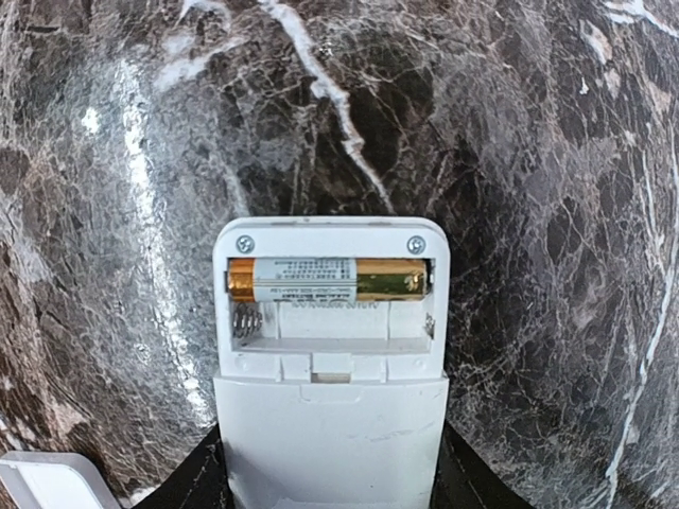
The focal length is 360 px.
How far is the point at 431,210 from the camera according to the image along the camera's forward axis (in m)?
0.09

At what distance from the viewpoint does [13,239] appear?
87 millimetres

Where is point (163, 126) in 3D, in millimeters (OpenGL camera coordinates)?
(-44, 34, -86)

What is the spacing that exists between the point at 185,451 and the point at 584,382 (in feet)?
0.44

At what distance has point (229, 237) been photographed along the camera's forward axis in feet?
0.26

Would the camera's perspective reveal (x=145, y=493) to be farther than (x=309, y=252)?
Yes

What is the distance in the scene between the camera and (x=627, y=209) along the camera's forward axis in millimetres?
93

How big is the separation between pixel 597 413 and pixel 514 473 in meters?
0.04

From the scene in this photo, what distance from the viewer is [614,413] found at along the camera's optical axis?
0.10m

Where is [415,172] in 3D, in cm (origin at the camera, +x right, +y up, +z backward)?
(2.2, 2.1, -9.0)

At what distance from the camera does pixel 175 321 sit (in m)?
0.09

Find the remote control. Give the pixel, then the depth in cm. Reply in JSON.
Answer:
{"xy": [331, 435], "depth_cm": 7.8}

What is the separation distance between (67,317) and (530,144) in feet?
0.48

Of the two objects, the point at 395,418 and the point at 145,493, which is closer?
the point at 395,418

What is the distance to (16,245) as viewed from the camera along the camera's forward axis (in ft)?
0.28

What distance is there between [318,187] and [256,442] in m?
0.06

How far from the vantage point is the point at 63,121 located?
0.275 ft
